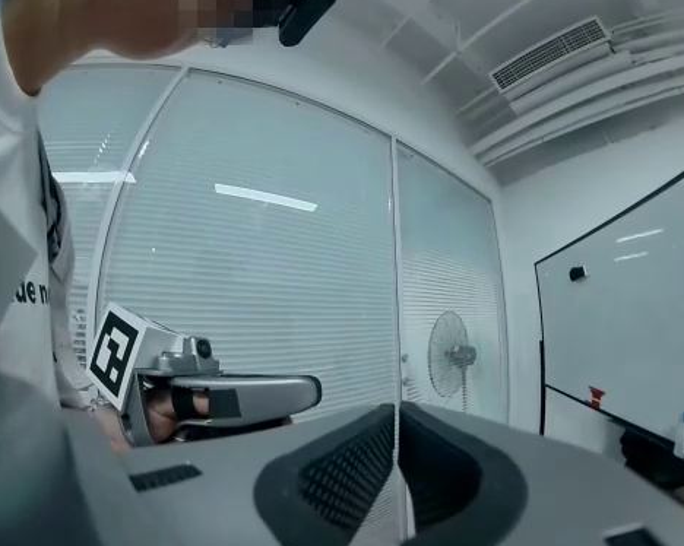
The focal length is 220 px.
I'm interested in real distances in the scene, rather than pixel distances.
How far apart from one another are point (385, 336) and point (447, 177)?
1.25 metres

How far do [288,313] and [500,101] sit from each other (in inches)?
89.32

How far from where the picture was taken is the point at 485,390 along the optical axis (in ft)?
3.80

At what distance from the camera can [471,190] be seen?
1.55m

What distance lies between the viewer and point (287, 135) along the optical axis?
3.097ft

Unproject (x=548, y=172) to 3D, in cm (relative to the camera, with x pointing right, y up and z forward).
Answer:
(161.5, 89.1, 124.0)

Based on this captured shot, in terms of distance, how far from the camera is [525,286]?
1.36 m

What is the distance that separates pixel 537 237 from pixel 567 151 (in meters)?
0.79

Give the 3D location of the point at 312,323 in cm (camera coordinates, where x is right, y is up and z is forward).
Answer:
(-11.3, -18.4, 81.4)

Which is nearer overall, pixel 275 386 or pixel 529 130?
pixel 275 386

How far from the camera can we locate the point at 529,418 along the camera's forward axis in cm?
109.5

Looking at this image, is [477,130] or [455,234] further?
[477,130]

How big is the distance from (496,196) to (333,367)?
202.3cm

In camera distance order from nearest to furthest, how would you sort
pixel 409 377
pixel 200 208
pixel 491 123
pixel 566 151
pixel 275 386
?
pixel 275 386 < pixel 200 208 < pixel 409 377 < pixel 566 151 < pixel 491 123

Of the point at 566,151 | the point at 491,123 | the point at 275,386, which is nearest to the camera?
the point at 275,386

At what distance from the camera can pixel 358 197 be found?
1034 mm

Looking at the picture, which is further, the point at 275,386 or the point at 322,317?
the point at 322,317

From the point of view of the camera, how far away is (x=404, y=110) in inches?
53.58

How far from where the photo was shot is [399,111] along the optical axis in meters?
1.33

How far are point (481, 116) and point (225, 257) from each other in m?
2.33

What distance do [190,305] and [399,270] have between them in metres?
0.86

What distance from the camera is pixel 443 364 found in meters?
1.04

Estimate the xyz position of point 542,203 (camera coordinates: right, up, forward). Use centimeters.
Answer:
(156.4, 61.8, 128.7)
